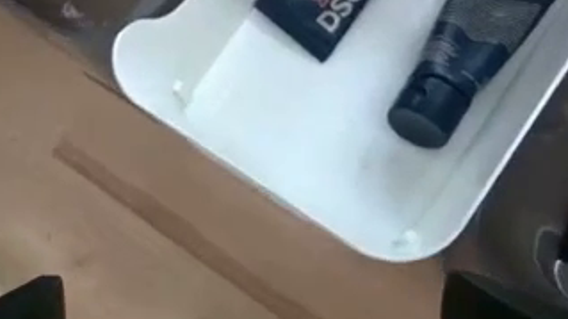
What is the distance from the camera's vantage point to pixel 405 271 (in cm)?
26.8

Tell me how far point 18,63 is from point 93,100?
50mm

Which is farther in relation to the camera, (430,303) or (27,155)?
(27,155)

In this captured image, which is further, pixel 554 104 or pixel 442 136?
pixel 554 104

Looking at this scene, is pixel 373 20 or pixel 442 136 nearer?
pixel 442 136

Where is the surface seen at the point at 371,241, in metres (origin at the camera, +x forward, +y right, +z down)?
(0.266, 0.038, 0.037)

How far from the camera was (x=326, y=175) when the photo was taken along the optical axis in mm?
277

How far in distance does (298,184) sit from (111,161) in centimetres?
9.5

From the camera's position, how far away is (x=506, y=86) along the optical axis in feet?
0.92

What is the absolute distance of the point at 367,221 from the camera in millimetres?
269

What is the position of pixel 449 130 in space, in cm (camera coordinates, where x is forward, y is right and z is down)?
(25.6, 6.8, -1.1)

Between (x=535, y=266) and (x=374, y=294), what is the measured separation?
2.75 inches

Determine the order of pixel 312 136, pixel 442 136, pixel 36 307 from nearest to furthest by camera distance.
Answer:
pixel 36 307 < pixel 442 136 < pixel 312 136

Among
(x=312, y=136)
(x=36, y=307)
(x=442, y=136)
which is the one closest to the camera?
(x=36, y=307)

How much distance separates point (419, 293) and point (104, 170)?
0.16 meters

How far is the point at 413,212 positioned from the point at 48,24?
0.695 ft

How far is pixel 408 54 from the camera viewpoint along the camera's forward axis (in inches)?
11.38

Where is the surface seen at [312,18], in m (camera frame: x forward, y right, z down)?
(0.289, 0.013, -0.067)

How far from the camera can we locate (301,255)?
0.890 ft

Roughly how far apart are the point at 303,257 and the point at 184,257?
0.185 ft

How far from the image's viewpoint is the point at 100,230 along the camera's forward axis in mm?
278

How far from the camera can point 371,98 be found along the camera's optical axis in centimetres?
28.5

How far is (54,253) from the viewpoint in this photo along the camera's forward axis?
0.28m
